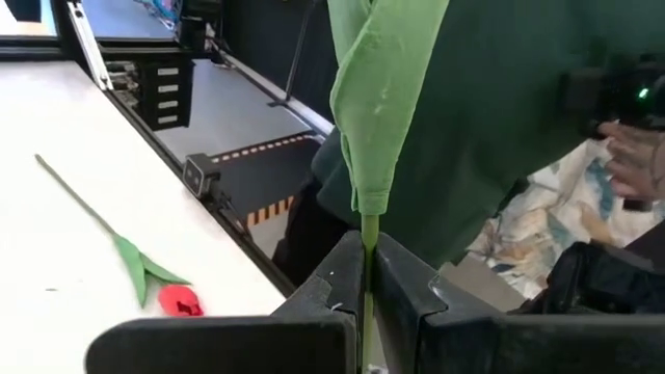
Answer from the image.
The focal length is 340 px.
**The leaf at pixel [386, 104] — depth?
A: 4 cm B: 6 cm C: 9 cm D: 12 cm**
C

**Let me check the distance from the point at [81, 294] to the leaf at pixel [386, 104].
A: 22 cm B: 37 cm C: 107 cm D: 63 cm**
B

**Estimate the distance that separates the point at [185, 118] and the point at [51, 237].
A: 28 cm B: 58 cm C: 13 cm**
B

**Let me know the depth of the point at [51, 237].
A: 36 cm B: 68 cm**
A

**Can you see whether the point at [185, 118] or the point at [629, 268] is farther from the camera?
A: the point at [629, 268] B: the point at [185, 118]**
B

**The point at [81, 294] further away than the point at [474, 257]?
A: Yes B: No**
B

